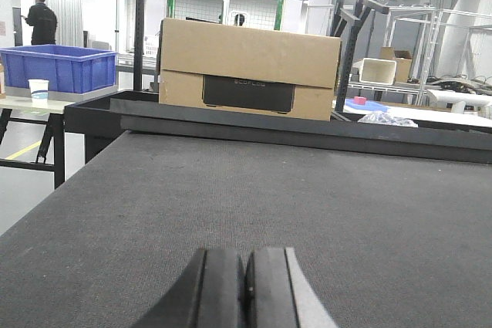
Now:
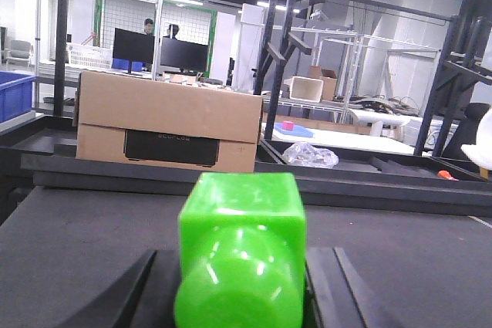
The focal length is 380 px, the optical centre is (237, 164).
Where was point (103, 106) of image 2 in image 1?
[183, 52]
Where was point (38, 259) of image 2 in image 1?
[129, 175]
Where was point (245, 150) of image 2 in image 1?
[321, 96]
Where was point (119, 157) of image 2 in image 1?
[197, 103]
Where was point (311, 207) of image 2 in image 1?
[392, 157]
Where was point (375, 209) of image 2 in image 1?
[466, 161]
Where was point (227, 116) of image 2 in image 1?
[303, 61]
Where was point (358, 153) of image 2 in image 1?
[440, 124]
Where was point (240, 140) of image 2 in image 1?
[317, 85]
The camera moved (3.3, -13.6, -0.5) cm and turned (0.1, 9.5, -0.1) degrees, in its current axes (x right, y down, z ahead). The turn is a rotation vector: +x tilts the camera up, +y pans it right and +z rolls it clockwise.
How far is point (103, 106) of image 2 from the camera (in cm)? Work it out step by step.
Match in image 1: (183, 52)
Lens distortion: small
Corrected for the turn = (183, 52) rotated by (-0.1, -9.5, 0.1) degrees = (117, 48)
Parallax in y = 48 − 106 = -58 px
Pixels from centre = 48 − 164 = -116 px
Depth = (focal length × move down − pixels from centre × move ahead) ÷ parallax = (380 × (-13.6) − (-116) × (-0.5)) ÷ (-58) = (-5168 − 58) ÷ (-58) = -5226 ÷ (-58) = 90.1 cm
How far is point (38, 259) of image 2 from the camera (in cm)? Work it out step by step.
Match in image 1: (129, 175)
Lens distortion: small
Corrected for the turn = (129, 175) rotated by (-0.1, -9.5, 0.1) degrees = (57, 176)
Parallax in y = 176 − 259 = -83 px
Pixels from centre = 176 − 164 = 12 px
Depth = (focal length × move down − pixels from centre × move ahead) ÷ parallax = (380 × (-13.6) − 12 × (-0.5)) ÷ (-83) = (-5168 − (-6)) ÷ (-83) = -5162 ÷ (-83) = 62.2 cm
